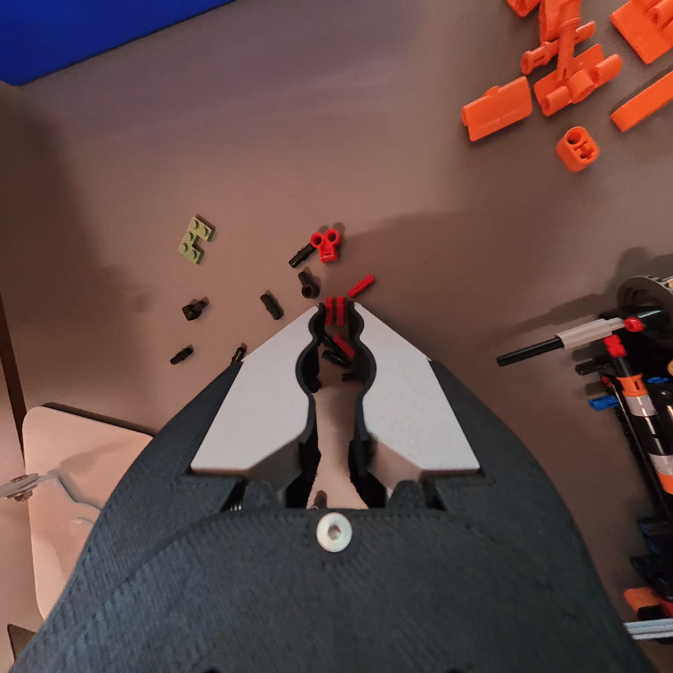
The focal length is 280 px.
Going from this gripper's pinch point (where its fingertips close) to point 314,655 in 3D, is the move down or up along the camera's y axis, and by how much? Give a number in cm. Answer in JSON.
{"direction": "down", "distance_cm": 5.8}

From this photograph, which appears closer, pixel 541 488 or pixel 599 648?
pixel 599 648

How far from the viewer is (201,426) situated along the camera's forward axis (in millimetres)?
73

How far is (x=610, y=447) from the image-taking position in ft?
0.414

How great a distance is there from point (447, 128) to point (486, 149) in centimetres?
2.1

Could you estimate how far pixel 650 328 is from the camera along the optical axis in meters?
0.097

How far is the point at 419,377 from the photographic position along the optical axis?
0.088 meters

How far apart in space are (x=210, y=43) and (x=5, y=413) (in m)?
0.344

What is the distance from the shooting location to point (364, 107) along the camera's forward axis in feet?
0.459

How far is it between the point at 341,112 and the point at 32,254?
26.0 cm

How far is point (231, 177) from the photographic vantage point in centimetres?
16.6

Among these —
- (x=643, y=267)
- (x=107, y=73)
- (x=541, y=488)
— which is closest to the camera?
(x=541, y=488)

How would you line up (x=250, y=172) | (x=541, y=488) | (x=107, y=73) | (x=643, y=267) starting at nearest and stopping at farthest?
(x=541, y=488)
(x=643, y=267)
(x=250, y=172)
(x=107, y=73)

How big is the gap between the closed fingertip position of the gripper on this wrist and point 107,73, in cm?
21.6

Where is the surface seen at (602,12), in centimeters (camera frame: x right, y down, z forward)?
(10.4, -12.7, 11.0)

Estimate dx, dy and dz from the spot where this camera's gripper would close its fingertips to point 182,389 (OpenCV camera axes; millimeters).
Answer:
(-106, 52, 43)

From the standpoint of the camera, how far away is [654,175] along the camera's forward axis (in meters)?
0.112

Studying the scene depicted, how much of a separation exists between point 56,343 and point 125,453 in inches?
4.18

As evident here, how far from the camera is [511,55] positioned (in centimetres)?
12.0

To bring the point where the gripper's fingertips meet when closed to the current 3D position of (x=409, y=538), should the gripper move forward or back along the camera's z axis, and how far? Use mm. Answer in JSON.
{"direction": "back", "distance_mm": 103}

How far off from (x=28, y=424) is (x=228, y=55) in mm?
320

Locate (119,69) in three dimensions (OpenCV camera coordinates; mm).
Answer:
(-137, -169, 179)

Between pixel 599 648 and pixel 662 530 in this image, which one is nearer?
pixel 599 648

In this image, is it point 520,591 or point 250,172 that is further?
point 250,172

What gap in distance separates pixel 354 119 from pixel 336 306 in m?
0.094

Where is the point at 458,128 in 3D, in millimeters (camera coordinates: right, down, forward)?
(56, -95, 129)

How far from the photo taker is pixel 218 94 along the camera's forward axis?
0.531ft
